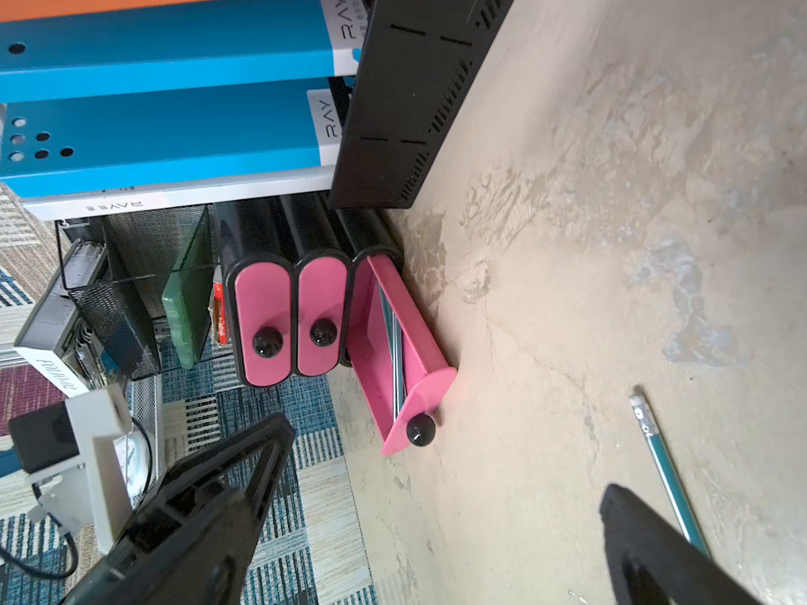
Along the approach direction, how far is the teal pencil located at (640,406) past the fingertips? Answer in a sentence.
Along the tool axis, the teal pencil located at (640,406) sits beyond the tool tip by 8.7 centimeters.
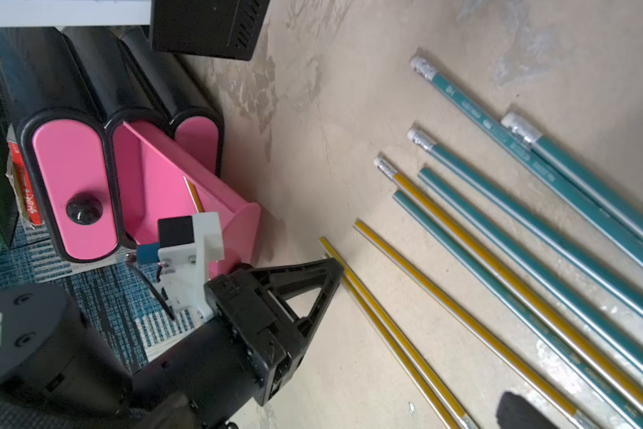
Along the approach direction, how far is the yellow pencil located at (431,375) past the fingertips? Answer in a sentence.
Along the tool axis, the yellow pencil located at (431,375) sits beyond the tool tip by 10.6 centimeters.
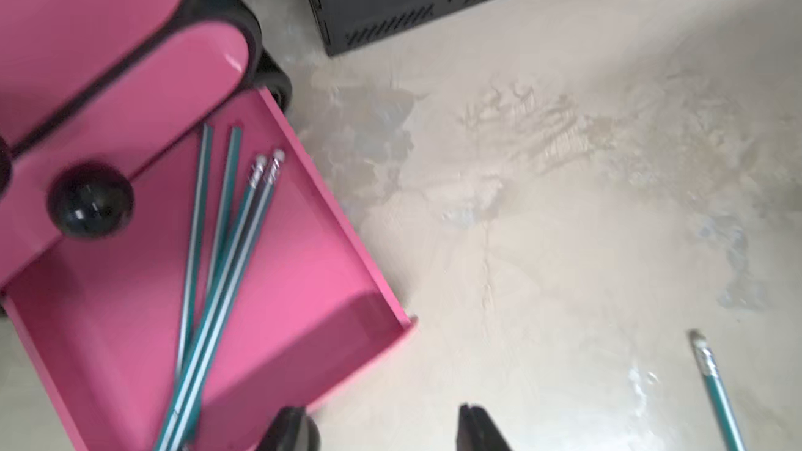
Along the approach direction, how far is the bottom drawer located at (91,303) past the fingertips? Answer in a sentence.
Along the tool axis, the bottom drawer located at (91,303) sits beyond the tool tip by 12.2 centimeters.
